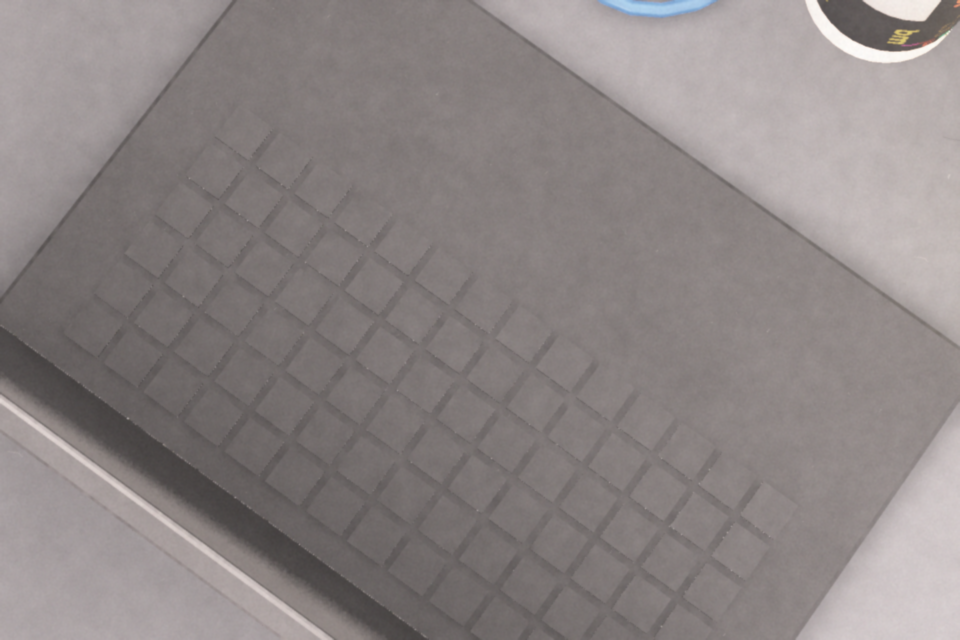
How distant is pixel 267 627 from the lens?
633 millimetres

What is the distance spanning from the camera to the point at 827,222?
0.869 m

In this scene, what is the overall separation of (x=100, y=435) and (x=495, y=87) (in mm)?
231

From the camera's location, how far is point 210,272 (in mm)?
842

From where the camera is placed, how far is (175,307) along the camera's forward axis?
33.06 inches

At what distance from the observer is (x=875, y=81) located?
87.9cm

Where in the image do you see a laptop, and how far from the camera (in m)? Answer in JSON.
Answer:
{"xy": [457, 348], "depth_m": 0.841}

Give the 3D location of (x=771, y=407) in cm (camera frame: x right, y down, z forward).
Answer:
(11.1, 3.3, 84.4)

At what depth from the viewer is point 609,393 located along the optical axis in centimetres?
84.1

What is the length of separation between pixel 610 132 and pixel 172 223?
17.2 centimetres

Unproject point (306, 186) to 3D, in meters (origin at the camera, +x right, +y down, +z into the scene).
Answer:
(-0.067, -0.051, 0.849)

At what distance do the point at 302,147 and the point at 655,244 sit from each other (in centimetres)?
14.1

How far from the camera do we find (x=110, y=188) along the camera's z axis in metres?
0.847

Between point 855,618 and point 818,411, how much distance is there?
3.15 inches

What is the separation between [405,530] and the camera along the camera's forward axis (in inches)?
32.70
